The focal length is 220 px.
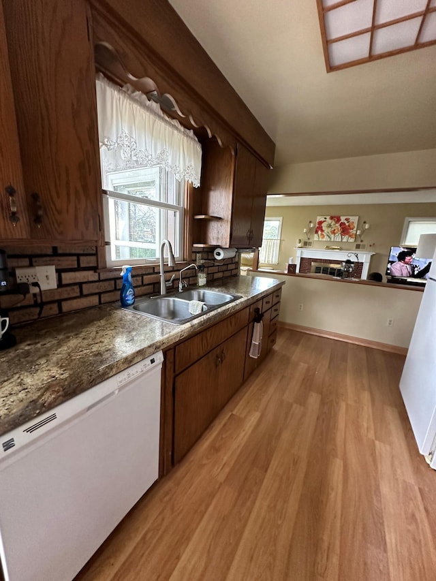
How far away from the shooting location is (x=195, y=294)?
194 cm

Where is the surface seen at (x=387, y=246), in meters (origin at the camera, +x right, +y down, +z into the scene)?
(4.67, -1.20, 6.15)

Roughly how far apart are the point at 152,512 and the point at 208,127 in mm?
2331

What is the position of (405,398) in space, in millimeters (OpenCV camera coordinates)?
(1681, 968, 2014)

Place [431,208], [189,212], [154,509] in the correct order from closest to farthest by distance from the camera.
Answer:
[154,509], [189,212], [431,208]

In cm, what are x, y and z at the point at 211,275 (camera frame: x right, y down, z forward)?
(-7, -17, 249)

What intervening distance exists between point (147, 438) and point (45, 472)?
17.7 inches

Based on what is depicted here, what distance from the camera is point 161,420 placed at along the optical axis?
1130 millimetres

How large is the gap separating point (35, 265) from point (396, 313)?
12.5ft

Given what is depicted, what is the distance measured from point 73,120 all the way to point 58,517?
4.57ft

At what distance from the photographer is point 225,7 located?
3.52 feet

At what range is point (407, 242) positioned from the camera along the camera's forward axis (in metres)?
5.91

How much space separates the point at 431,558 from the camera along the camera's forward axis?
3.42 feet

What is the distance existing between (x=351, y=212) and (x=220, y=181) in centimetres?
581

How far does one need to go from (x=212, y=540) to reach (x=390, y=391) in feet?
6.90

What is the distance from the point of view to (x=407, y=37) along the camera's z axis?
1.17 metres

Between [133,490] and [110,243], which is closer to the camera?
[133,490]

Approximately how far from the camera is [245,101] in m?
1.80

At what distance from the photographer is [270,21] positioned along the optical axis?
1.14 m

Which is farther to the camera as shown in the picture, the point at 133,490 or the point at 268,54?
the point at 268,54

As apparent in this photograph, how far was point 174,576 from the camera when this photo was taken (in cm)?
94

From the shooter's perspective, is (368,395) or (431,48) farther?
(368,395)

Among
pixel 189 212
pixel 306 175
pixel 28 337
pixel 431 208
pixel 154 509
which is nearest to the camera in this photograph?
pixel 28 337
